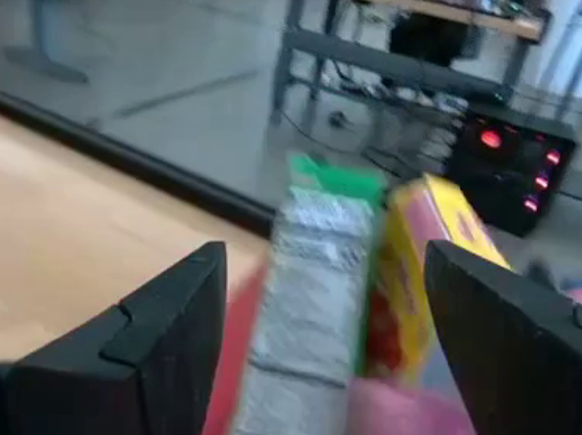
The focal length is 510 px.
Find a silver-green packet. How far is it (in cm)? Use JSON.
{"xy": [312, 282], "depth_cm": 17.8}
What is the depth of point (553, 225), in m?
2.338
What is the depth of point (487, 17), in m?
2.151
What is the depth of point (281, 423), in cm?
16.2
